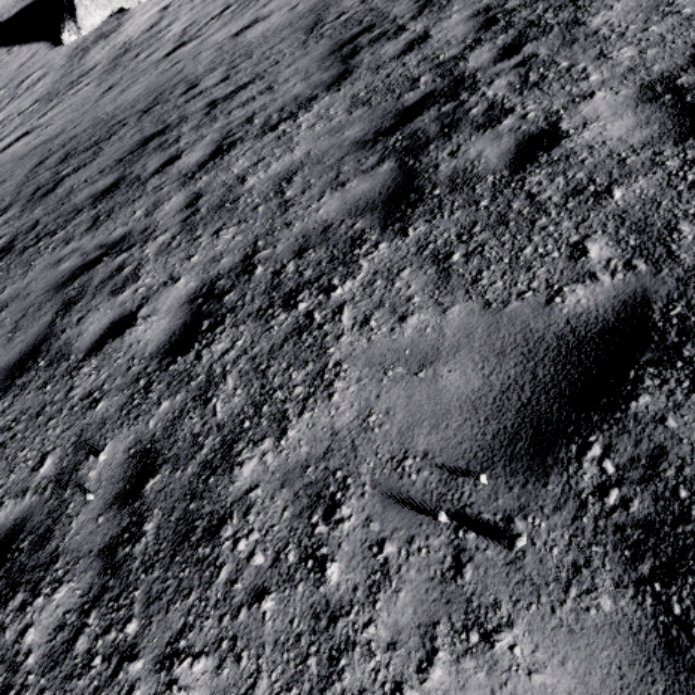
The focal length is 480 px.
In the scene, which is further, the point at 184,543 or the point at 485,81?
the point at 485,81

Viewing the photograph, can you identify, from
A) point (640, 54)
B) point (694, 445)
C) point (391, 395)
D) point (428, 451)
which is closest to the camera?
point (694, 445)

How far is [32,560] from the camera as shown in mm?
2936

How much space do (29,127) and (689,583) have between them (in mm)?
19012

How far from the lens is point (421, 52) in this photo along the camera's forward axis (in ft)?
21.9

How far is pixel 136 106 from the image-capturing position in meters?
11.4

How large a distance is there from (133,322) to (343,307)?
2.29 metres

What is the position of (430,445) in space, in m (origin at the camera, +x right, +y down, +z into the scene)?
(0.42, 0.50, 2.44)

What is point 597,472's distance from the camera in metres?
2.06

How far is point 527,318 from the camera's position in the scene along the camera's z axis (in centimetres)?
278

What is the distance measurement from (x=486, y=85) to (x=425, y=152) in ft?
4.09

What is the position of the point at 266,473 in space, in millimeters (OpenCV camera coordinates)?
(-470, 729, 2712)

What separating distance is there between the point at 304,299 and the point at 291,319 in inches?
9.0

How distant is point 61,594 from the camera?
2.67 metres

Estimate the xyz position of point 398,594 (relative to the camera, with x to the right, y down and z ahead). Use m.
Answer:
(0.22, 1.06, 2.02)

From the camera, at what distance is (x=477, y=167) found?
4115mm

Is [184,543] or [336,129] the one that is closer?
[184,543]

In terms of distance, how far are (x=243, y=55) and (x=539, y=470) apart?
1153 centimetres

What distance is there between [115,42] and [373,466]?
71.0 ft

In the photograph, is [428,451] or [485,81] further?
[485,81]

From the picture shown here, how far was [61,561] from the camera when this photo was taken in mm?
2834

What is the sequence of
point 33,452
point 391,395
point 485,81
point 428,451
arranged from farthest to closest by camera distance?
point 485,81 → point 33,452 → point 391,395 → point 428,451

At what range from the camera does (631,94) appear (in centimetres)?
399
